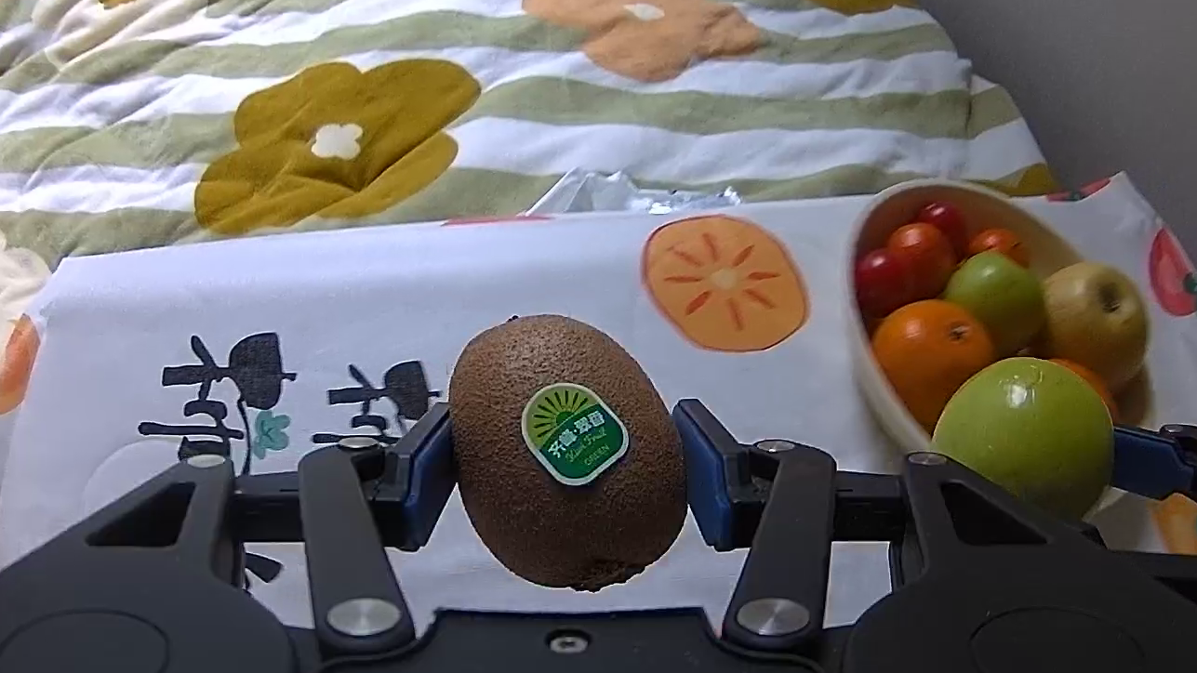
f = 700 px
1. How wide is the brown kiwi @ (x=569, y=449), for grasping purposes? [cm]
Something like 4.4 cm.
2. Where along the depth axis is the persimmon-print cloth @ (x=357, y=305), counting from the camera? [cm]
Depth: 29.8 cm.
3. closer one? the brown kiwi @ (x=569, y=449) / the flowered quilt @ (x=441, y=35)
The brown kiwi is nearer the lens.
